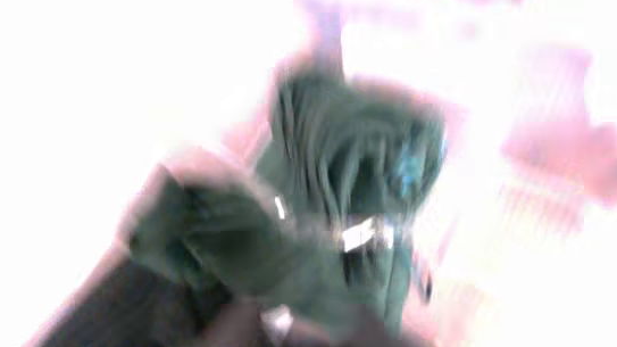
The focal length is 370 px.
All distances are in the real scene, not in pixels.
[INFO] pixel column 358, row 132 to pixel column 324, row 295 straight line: 100 millimeters
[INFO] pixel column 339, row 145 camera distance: 204 millimeters
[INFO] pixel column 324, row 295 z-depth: 223 millimeters
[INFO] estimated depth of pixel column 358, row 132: 200 millimeters
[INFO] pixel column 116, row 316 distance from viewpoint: 213 millimeters
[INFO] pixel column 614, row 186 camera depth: 240 millimeters
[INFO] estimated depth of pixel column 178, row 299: 234 millimeters
